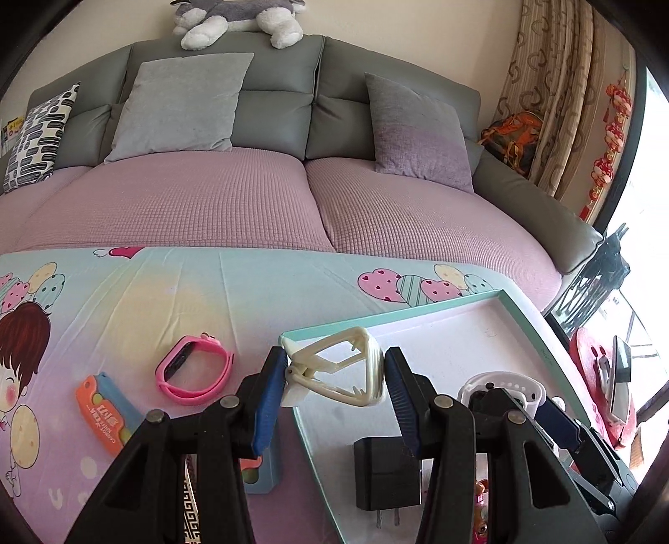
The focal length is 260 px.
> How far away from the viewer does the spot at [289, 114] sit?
Seen from the camera, the spot at [289, 114] lies at a depth of 27.2 in.
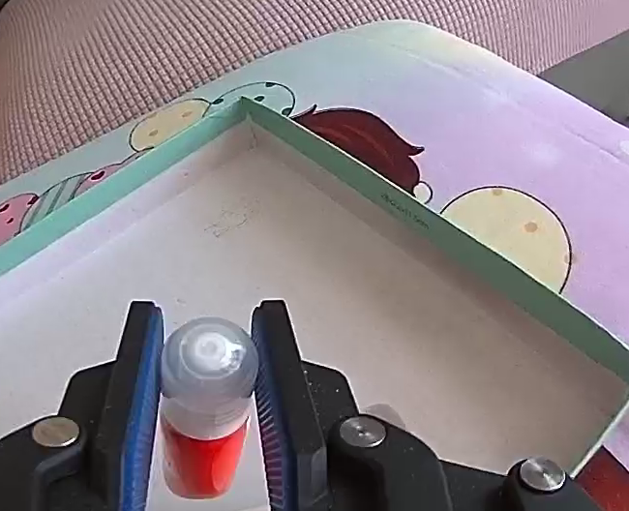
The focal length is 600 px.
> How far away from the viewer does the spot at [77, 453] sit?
Seen from the camera, the spot at [77, 453] lies at a depth of 3.0 in.
